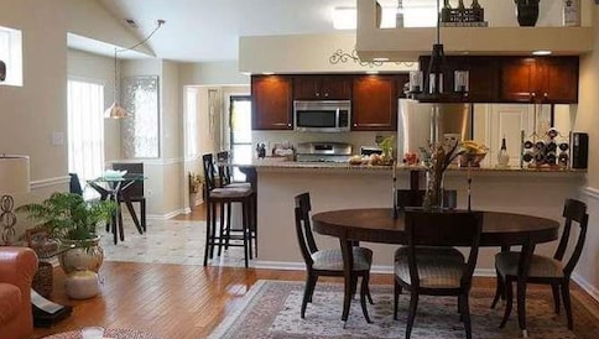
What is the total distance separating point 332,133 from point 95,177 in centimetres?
315

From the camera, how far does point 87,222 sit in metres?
5.22

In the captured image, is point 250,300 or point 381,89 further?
point 381,89

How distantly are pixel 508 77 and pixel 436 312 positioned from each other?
2.36 meters

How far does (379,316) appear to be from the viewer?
14.8 feet

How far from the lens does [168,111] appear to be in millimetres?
9464

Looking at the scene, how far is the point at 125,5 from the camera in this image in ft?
24.2

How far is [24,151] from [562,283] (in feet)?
14.7

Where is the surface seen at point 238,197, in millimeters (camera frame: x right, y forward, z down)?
(-582, 6162, 265)

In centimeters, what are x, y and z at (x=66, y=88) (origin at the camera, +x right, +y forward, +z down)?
(-233, 645, -81)

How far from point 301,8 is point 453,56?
2.13 metres

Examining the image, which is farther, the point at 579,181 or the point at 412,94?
the point at 579,181

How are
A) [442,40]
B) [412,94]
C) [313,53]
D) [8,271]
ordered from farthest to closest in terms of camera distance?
1. [313,53]
2. [442,40]
3. [412,94]
4. [8,271]

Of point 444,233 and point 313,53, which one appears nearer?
point 444,233

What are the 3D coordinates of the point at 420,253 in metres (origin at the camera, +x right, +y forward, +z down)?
(0.84, 4.55, 0.58)

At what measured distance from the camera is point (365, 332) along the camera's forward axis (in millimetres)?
4156

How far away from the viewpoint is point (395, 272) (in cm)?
424

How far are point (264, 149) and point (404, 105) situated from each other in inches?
76.6

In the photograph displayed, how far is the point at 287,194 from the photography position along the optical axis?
5984 millimetres

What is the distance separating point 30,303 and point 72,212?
1354 millimetres

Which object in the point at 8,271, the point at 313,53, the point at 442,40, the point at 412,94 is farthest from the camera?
the point at 313,53

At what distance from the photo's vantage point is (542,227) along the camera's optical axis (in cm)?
409

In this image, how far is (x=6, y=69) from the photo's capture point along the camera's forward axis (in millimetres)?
5598
